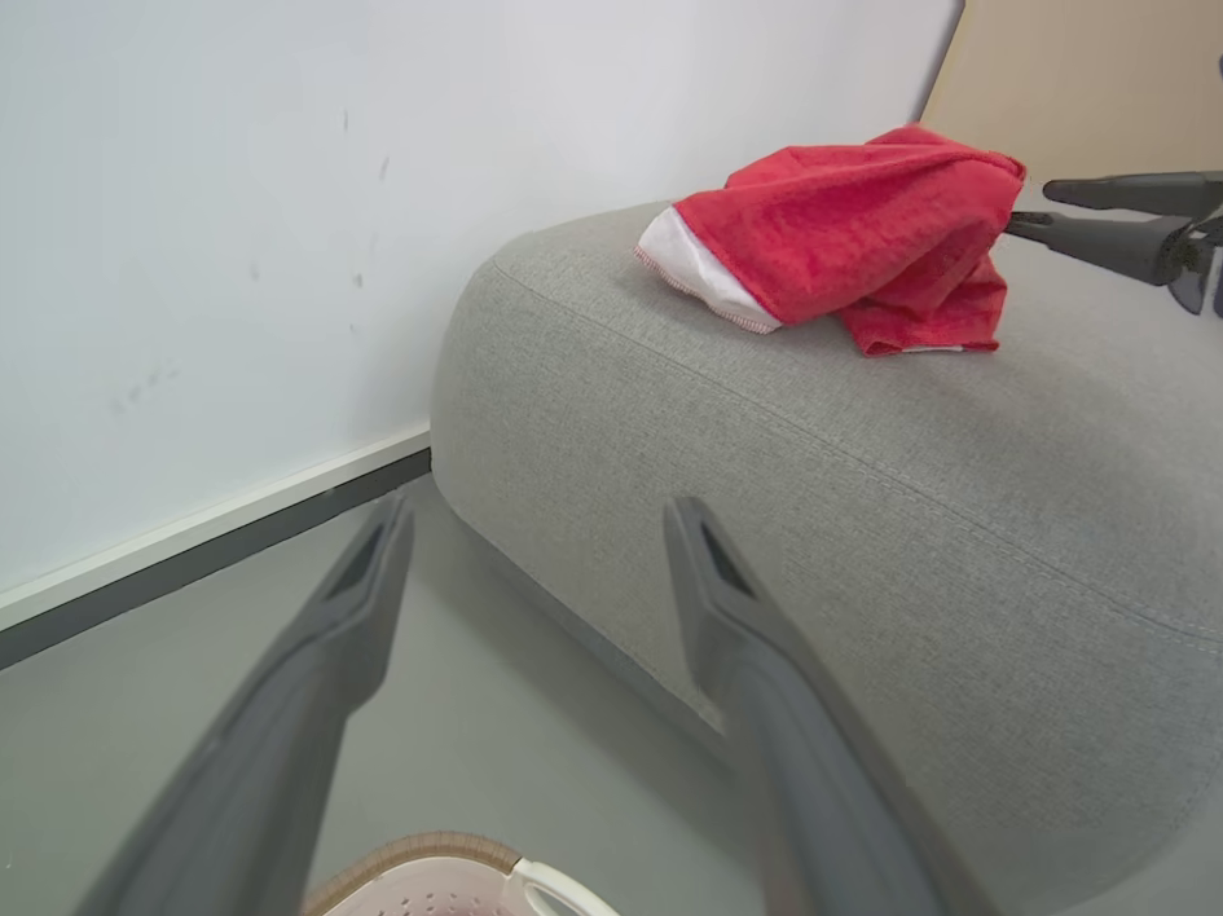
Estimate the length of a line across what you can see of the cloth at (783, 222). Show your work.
Physical span: about 17.4 cm
Edge pixels: (674, 205), (987, 255)
Apparent span = sqrt((987 - 674)^2 + (255 - 205)^2) = 317 px
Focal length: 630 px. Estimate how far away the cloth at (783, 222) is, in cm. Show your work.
Distance = focal length * physical span / apparent span = 630 * 17.4 / 317 = 34.6 cm
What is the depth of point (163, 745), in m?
0.467
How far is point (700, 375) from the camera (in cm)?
37.9
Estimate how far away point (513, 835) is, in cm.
46.0
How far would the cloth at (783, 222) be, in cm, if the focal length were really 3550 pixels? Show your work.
Distance = focal length * physical span / apparent span = 3550 * 17.4 / 317 = 194.9 cm
